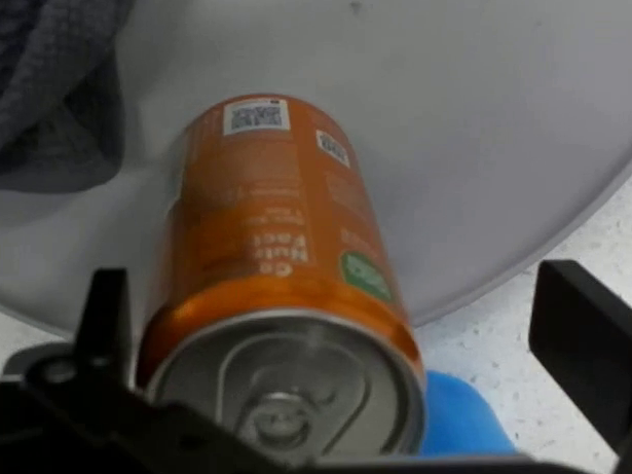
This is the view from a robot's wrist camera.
**Say the depth of the spot at pixel 414,51. Roughly is fine. Tell me briefly.**
Roughly 22 centimetres.

**i need the depth for the spot at pixel 533,8
Roughly is fine. Tell me briefly.**
Roughly 21 centimetres from the viewpoint.

**please estimate depth for the spot at pixel 485,303
Roughly is fine. Answer in a sentence.**
I'd estimate 27 centimetres.

**What is the distance between the camera and the spot at pixel 601,384? Roughly is fine. Answer in a sentence.**
It's roughly 14 centimetres from the lens.

**Estimate how far from the lens the spot at pixel 169,117 is. Roughly is fine. Answer in a sentence.**
It's roughly 22 centimetres from the lens.

**Find the distance between the spot at pixel 588,256 and the spot at pixel 171,261. Roughly is fine. Tell me briefly.**
Roughly 15 centimetres in a straight line.

**What is the distance between the camera and the spot at pixel 171,261? Roughly is fine. Answer in a sentence.**
It's roughly 16 centimetres from the lens.

